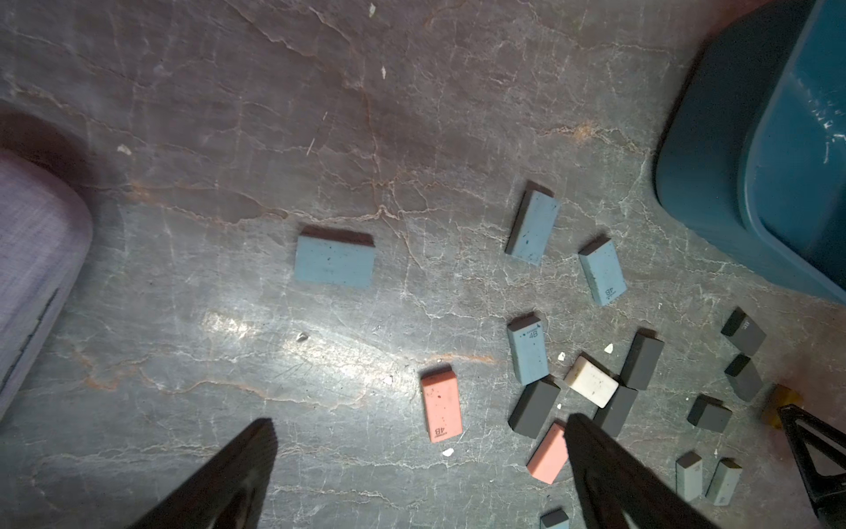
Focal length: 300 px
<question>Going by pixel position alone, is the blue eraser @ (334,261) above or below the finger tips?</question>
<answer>The blue eraser @ (334,261) appears above the finger tips in the image.</answer>
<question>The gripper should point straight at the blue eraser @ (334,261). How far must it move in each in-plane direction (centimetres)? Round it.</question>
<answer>Approximately 5 cm left and 1 cm up.</answer>
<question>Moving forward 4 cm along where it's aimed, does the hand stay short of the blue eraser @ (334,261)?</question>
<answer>yes</answer>
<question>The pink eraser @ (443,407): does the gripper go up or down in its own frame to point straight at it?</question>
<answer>Move the gripper down.</answer>
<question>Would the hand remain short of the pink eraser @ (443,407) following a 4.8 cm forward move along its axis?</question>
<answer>yes</answer>
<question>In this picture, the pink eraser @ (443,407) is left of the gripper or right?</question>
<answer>Right, that's it.</answer>
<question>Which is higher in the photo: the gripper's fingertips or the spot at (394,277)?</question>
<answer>The spot at (394,277) is higher in the photo.</answer>
